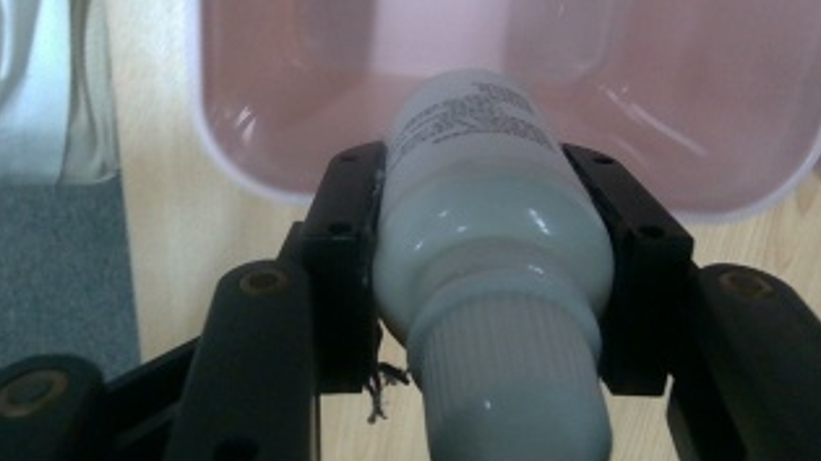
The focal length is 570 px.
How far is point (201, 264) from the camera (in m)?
0.29
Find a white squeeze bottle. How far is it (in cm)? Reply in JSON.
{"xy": [493, 272], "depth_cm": 6.6}
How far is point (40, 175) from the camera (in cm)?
33.0
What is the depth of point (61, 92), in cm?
28.4
